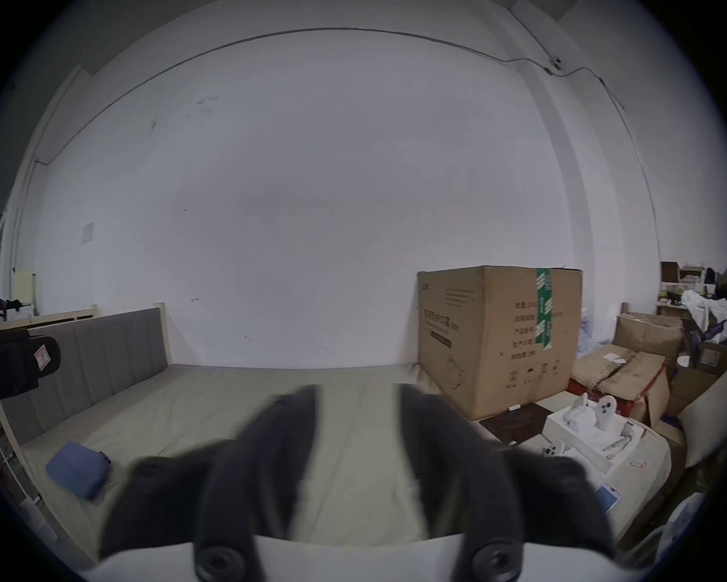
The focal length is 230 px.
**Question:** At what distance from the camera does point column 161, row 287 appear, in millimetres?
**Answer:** Roughly 1033 millimetres.

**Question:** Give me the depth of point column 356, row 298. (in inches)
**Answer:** Looks like 45.8 inches.

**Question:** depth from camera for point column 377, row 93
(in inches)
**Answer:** About 44.0 inches.

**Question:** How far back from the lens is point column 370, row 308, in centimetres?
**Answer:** Maybe 117.3 centimetres.

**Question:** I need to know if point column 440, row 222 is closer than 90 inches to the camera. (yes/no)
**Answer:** Yes

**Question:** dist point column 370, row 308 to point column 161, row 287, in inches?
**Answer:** I get 50.9 inches.

